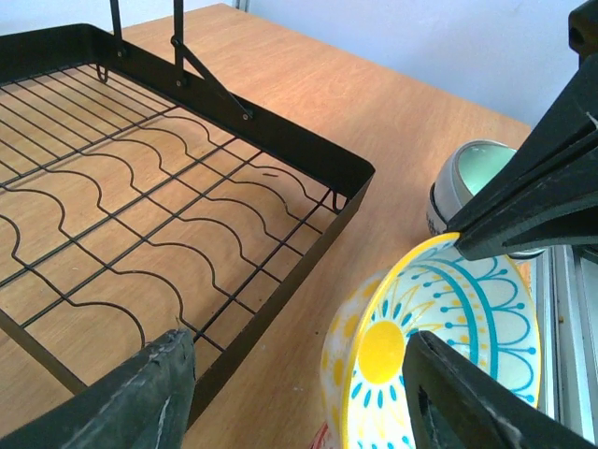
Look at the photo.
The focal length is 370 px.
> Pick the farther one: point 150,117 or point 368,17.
Point 368,17
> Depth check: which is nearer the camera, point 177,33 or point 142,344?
Point 142,344
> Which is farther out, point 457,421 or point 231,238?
Point 231,238
